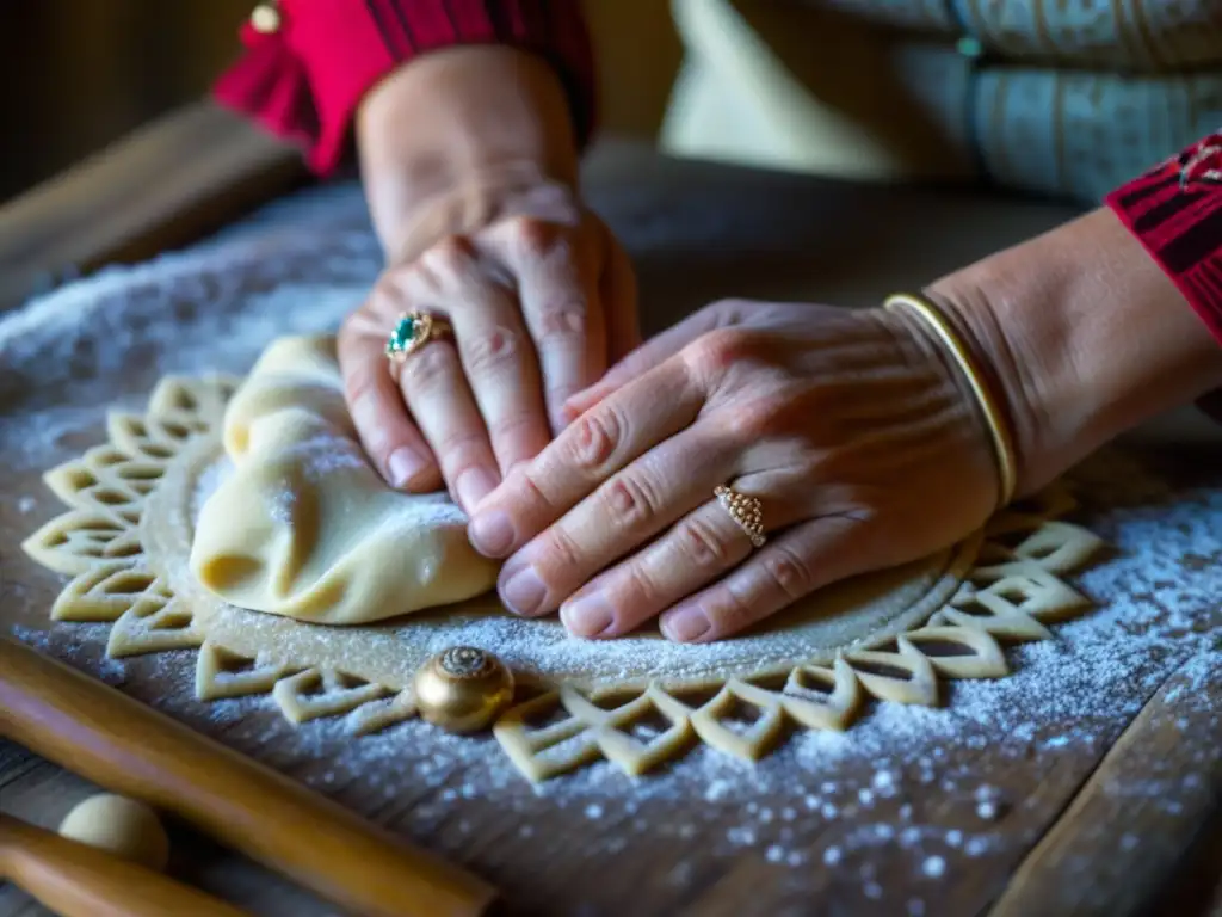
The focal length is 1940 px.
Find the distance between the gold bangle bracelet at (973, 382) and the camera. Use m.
The distance between the lens and the gold bangle bracelet at (973, 382) is 0.647 m.
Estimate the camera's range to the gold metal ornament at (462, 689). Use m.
In this image, the depth of the gold metal ornament at (462, 689) is roughly 0.567 m.
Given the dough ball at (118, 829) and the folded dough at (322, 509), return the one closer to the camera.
Looking at the dough ball at (118, 829) and the folded dough at (322, 509), the camera sits closer to the dough ball.
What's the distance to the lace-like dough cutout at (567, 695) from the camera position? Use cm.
The distance from the camera to the lace-like dough cutout at (567, 695) is 58.4 cm.
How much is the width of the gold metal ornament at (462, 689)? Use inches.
The breadth of the gold metal ornament at (462, 689) is about 1.1 in.
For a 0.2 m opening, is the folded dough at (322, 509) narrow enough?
Yes.
